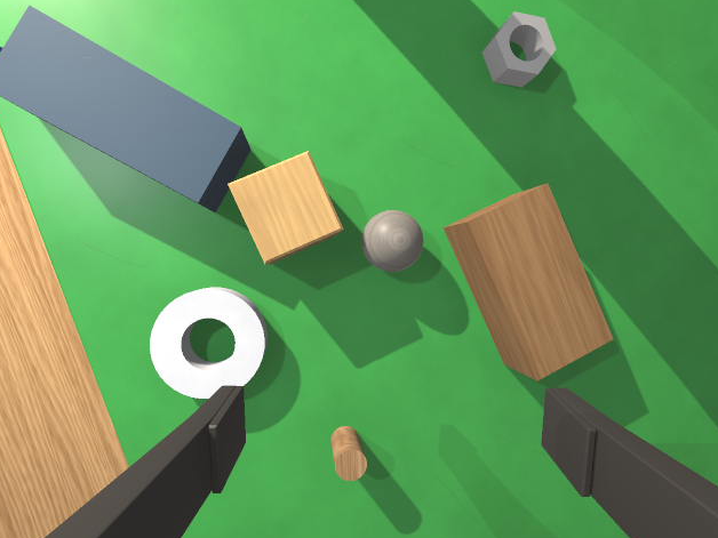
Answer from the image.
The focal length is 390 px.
<question>What's the distance from my viewpoint to the block at (529, 282)? Use mm. No need to be exact.</question>
<answer>247 mm.</answer>
<question>Give me the depth of the cylinder at (348, 454). Use mm. No need to be exact.</question>
<answer>239 mm.</answer>
<question>Estimate the distance from the camera to the nut at (528, 40). Use mm. No need to be exact.</question>
<answer>279 mm.</answer>
<question>For this image, determine the depth of the cube at (286, 208). Use mm. No need to be exact.</question>
<answer>218 mm.</answer>
<question>The ball at (392, 240) — depth? Use mm. No need to be exact.</question>
<answer>236 mm.</answer>
<question>Which is the closer of the two, the surface at (74, 457) or the surface at (515, 232)?</question>
<answer>The surface at (515, 232).</answer>
